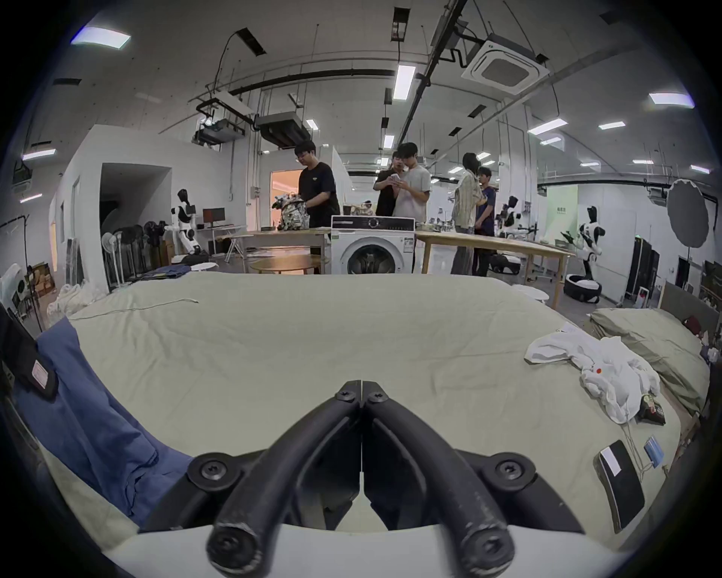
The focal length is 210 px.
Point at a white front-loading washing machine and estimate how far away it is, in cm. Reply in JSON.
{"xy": [364, 244], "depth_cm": 146.1}
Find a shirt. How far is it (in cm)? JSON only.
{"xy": [314, 181], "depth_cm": 187.8}
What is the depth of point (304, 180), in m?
1.926
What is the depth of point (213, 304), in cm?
60.1
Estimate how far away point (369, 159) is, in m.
7.664
